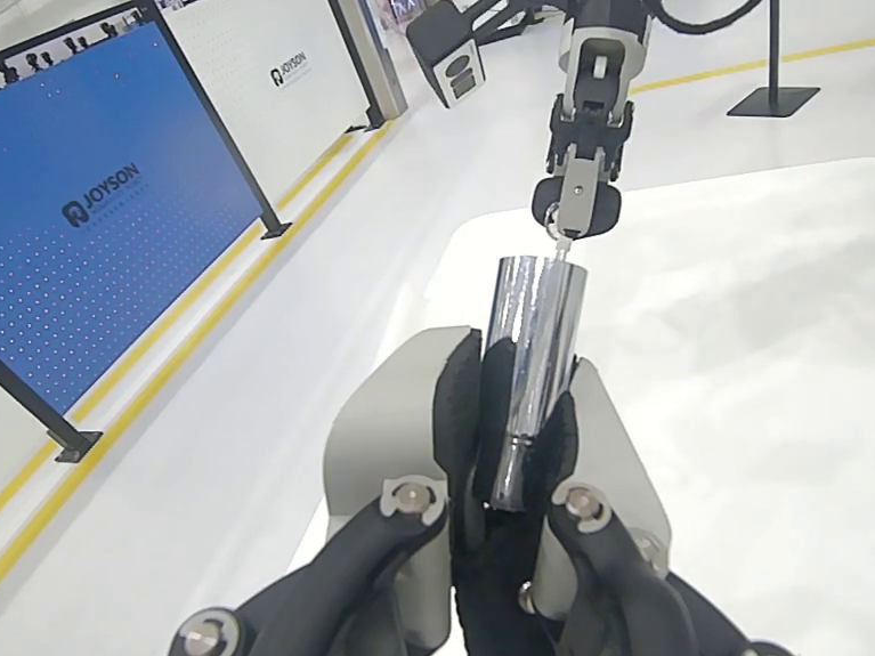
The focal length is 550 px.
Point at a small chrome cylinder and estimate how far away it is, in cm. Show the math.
Location: (528, 363)
Edges: (507, 510), (544, 257)
Apparent size = √((544 − 507)² + (510 − 257)²) = 256 px
True size ≈ 5.2 cm
Distance = focal length × true size / apparent size = 550 × 5.2 / 256 = 11.2 cm
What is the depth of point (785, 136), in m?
2.050
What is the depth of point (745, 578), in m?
0.360
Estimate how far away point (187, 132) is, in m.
2.437
